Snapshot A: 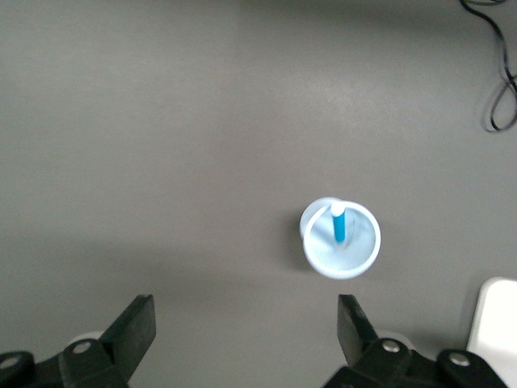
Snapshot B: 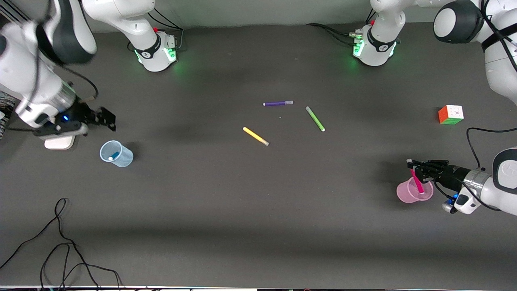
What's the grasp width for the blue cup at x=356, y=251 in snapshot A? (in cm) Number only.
9.3
